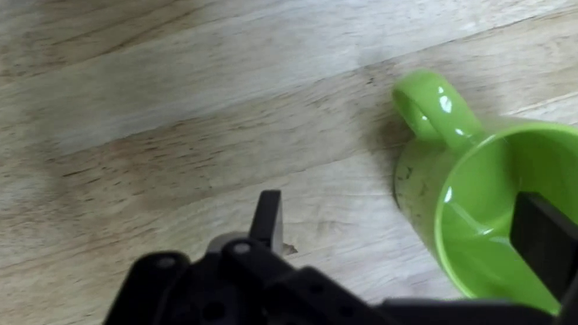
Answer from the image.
Prompt: Where along the depth axis is the spot at 493,210, counting from the camera?
(A) 3.5 inches (B) 2.1 inches (C) 6.0 inches (D) 10.3 inches
Response: (D) 10.3 inches

Prompt: In three-dimensional space, how far apart are the spot at 159,39 and the spot at 384,321?
(A) 14.4 inches (B) 22.6 inches (C) 35.6 inches (D) 9.1 inches
Response: (D) 9.1 inches

Prompt: How far back from the lens is the spot at 159,39?
(A) 2.5 inches (B) 5.1 inches (C) 10.4 inches
Response: (C) 10.4 inches

Prompt: Which one is more in the foreground, the spot at 27,295 or the spot at 384,321?
(A) the spot at 27,295 (B) the spot at 384,321
Response: (B) the spot at 384,321

Prompt: What depth does the camera see the spot at 235,100 at?
(A) 31.7 inches (B) 18.3 inches (C) 55.0 inches (D) 10.5 inches
Response: (D) 10.5 inches

Prompt: Tell me the distance from the camera to the spot at 450,64.
(A) 18.0 inches (B) 10.1 inches
Response: (B) 10.1 inches

